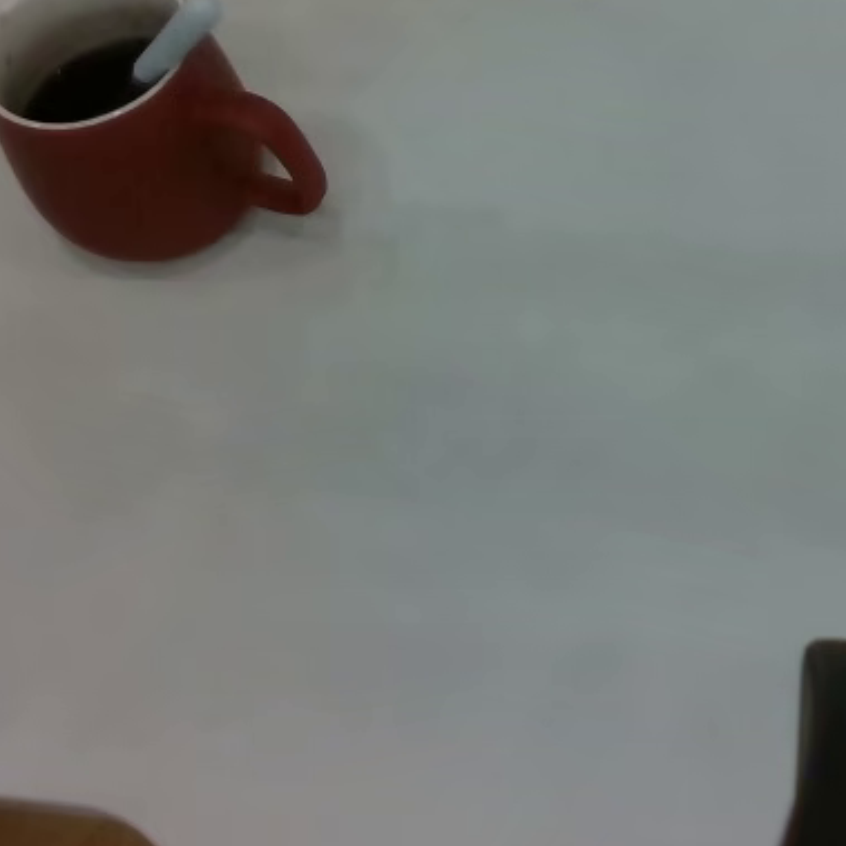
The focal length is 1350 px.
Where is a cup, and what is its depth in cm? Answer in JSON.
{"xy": [146, 181], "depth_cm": 53.8}
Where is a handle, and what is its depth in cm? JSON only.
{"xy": [246, 114], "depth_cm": 52.9}
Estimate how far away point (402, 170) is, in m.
0.600
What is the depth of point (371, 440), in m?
0.539
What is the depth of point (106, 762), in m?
0.482
